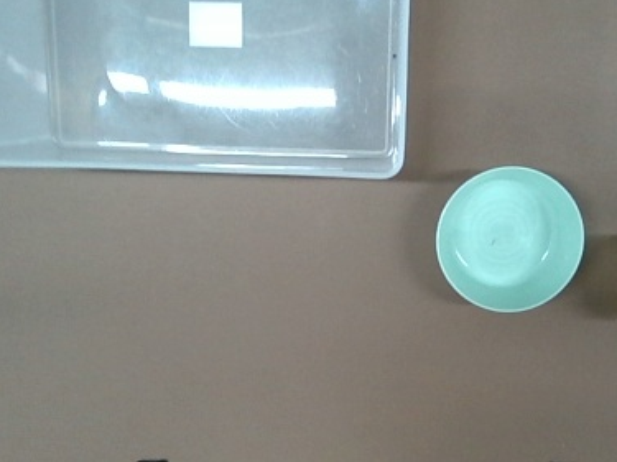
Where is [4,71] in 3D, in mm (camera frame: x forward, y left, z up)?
(532, 232, 122)

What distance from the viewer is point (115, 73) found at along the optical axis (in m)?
0.578

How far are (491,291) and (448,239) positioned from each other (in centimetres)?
5.9

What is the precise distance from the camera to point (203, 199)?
1.909 ft

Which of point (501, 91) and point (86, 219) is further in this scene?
point (86, 219)

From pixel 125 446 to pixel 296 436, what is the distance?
0.543ft

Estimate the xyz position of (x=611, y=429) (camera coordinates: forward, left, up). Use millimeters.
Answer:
(552, -280, -185)

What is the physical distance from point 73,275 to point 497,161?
394 millimetres

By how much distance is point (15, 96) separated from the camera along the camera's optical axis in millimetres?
548

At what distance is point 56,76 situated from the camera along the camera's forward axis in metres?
0.587

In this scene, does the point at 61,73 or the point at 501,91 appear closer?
the point at 501,91

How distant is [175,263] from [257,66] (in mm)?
189

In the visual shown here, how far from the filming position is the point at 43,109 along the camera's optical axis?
58.4cm

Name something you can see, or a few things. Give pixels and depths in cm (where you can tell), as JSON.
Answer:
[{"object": "mint-green bowl", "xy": [509, 239], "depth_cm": 54.1}, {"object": "see-through tub", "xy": [178, 160]}]

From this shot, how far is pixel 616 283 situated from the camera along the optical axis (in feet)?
1.751

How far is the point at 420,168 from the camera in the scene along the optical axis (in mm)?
548

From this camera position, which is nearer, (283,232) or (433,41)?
(433,41)

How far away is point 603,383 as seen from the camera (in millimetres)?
547
